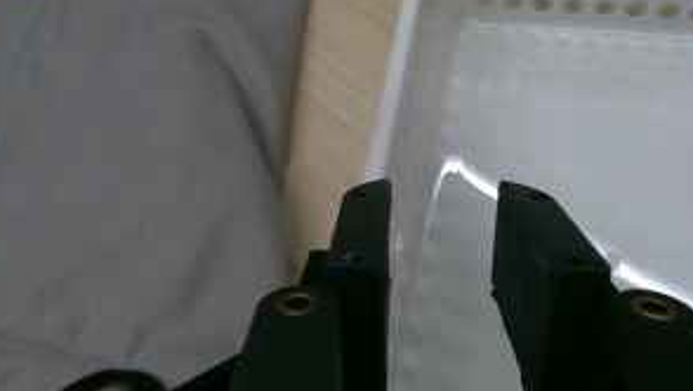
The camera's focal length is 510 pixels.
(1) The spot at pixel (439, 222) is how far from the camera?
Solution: 0.208 m
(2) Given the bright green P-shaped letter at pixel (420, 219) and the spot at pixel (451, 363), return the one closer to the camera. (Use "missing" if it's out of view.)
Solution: missing
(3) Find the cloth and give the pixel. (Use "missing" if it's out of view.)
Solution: (107, 123)
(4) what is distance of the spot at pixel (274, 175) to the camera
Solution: 0.225 m
